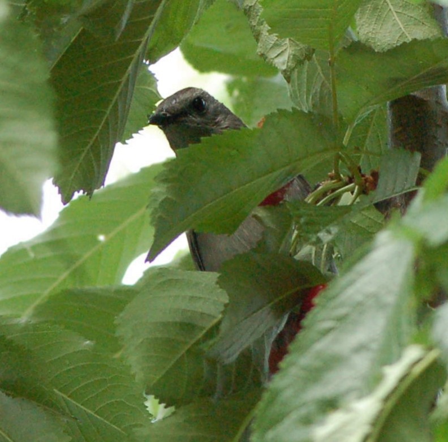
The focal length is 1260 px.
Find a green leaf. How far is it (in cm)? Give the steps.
Position in the image: (237, 173)
Opposite edges: (154, 222), (327, 124)
Size in the image = √((327 − 154)² + (222 − 124)²) = 199 px
Actual size ≈ 8.0 cm
Depth = focal length × actual size ÷ size in the image = 1260 × 8.0 ÷ 199 = 50.7 cm
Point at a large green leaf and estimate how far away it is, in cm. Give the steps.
Position in the image: (343, 343)
Opposite edges: (272, 440), (411, 245)
Size in the image = √((411 − 272)² + (440 − 245)²) = 239 px
Actual size ≈ 6.9 cm
Depth = focal length × actual size ÷ size in the image = 1260 × 6.9 ÷ 239 = 36.4 cm
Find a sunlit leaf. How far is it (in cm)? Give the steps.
Position in the image: (171, 331)
Opposite edges: (159, 397), (182, 271)
Size in the image = √((182 − 159)² + (397 − 271)²) = 128 px
Actual size ≈ 5.5 cm
Depth = focal length × actual size ÷ size in the image = 1260 × 5.5 ÷ 128 = 54.1 cm
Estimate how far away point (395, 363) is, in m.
0.364
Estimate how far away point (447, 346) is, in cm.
35.9
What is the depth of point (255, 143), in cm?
50.3
